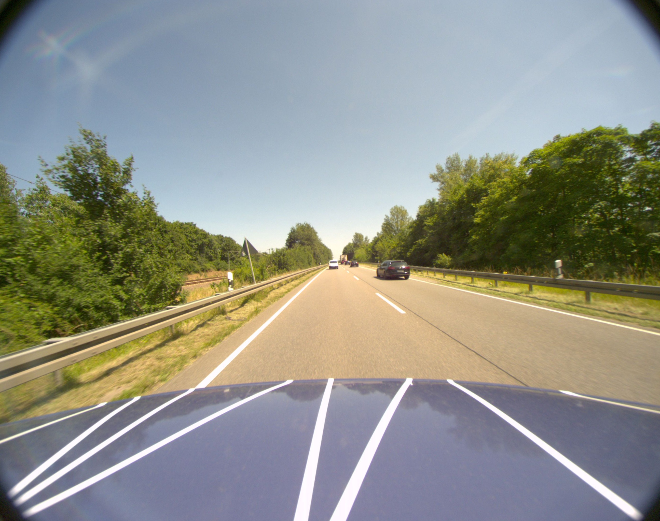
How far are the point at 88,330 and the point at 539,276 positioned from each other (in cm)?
2120

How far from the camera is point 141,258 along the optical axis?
7253 mm

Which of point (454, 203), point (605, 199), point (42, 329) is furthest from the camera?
point (454, 203)

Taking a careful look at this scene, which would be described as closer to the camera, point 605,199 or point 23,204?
point 605,199

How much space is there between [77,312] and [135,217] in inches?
137

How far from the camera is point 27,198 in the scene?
33.3 m

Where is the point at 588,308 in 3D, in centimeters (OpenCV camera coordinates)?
(737, 129, 664)

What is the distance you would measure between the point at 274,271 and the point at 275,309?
23.4 meters

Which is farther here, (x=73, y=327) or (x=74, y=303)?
(x=73, y=327)

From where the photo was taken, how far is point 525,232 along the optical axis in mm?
15645

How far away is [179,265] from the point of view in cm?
866

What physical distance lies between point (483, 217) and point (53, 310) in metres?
25.9

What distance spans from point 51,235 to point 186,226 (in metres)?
68.8

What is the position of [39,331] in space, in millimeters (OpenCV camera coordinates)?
(-6859, 1613, 5441)

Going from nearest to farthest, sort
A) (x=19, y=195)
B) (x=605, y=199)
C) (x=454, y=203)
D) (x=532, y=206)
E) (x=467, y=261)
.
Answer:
(x=605, y=199)
(x=532, y=206)
(x=467, y=261)
(x=454, y=203)
(x=19, y=195)

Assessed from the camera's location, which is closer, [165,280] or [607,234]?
[165,280]

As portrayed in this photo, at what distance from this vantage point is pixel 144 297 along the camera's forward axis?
6770 millimetres

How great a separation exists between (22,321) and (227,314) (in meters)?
4.03

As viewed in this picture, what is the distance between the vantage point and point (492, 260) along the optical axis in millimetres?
21187

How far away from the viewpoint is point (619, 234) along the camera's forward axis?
13.5m

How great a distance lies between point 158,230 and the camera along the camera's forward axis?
24.8 ft

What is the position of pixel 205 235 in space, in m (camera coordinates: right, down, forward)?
(-39.46, -8.62, 72.84)

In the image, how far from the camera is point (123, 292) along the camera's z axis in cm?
704
